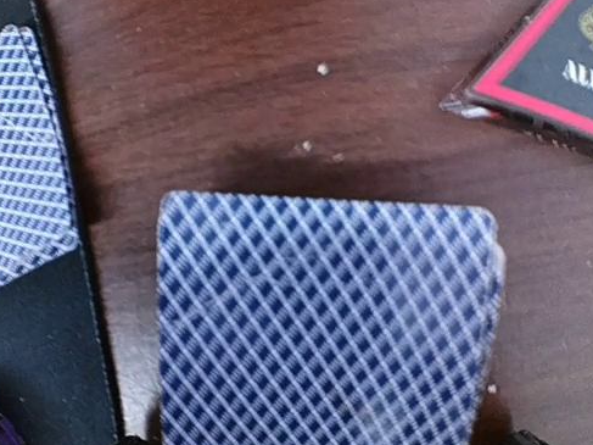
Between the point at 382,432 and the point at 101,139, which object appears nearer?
the point at 382,432

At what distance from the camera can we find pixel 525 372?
0.087 m

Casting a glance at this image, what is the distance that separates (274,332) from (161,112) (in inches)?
2.22

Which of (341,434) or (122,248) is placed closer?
(341,434)

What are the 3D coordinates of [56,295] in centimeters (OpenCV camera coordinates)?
(-6.1, 1.8, 9.2)

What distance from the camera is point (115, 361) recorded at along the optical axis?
94 mm

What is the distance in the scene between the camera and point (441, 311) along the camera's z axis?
0.068m

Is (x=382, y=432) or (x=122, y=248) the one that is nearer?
(x=382, y=432)

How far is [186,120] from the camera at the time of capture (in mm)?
91

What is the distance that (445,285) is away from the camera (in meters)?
0.068

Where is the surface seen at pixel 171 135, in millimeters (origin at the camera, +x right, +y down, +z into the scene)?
(-29, -20, 91)

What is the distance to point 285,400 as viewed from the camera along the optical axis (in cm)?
7.0

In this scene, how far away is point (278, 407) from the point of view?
0.070 m

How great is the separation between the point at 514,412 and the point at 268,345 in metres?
0.068

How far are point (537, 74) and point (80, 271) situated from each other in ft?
0.375

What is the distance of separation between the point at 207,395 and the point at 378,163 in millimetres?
59

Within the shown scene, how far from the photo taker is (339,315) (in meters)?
0.070

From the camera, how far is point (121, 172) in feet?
0.303

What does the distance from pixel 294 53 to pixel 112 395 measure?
0.312 feet

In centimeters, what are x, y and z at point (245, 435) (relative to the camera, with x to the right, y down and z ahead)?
(-1.0, 4.0, 7.1)
